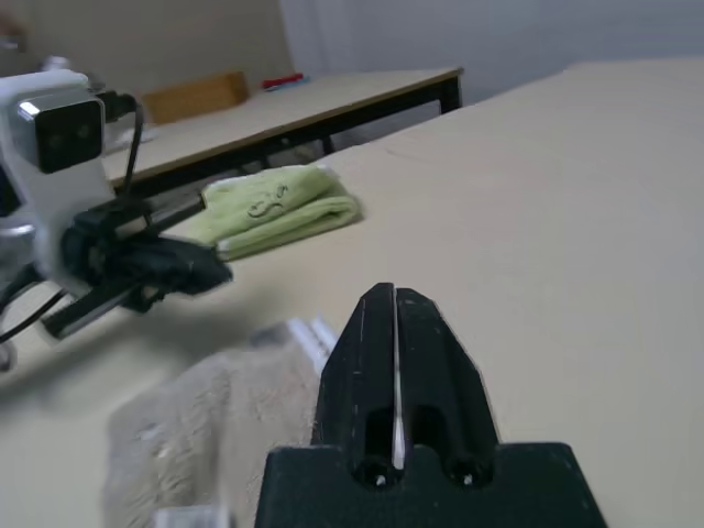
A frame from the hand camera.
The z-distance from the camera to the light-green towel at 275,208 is 44 cm.
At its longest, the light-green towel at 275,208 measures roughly 17 cm.
